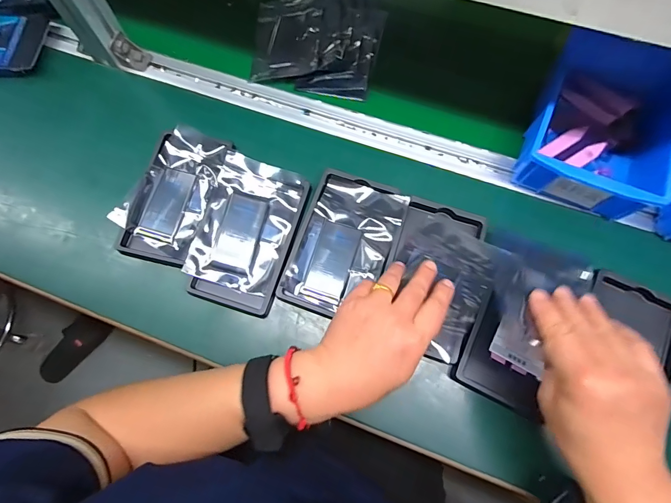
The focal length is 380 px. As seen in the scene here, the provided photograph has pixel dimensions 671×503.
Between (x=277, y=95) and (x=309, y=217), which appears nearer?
(x=309, y=217)

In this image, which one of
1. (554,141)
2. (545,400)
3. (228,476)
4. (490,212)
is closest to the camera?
(228,476)

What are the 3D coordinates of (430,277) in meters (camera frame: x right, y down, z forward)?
(0.089, 0.024, 0.363)

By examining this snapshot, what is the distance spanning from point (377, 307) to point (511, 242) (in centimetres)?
17.5

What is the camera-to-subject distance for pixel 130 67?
47.8 centimetres

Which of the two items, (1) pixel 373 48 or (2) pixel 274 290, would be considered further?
(1) pixel 373 48

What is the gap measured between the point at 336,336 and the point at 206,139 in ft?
0.939

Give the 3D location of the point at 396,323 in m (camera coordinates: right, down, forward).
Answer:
(0.048, 0.058, 0.310)

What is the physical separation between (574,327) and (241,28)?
2.314ft

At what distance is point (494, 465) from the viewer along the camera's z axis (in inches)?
14.15

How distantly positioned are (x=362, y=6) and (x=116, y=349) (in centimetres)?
106.1

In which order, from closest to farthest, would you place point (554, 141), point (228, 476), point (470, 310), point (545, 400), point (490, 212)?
point (228, 476) → point (545, 400) → point (470, 310) → point (554, 141) → point (490, 212)

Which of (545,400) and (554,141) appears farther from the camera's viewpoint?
(554,141)

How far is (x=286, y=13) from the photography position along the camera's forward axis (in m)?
0.511

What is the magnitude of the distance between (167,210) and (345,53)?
28.5 centimetres

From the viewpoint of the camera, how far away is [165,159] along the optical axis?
1.426 ft

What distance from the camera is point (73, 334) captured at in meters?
1.013

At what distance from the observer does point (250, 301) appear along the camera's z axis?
389 millimetres

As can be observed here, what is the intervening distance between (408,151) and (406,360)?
275 mm

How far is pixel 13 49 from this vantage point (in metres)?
0.463

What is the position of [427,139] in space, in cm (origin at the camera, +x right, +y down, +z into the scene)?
(11.2, -13.8, 46.7)

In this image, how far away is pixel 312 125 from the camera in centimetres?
48.3

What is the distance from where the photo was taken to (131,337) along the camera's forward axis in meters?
1.066
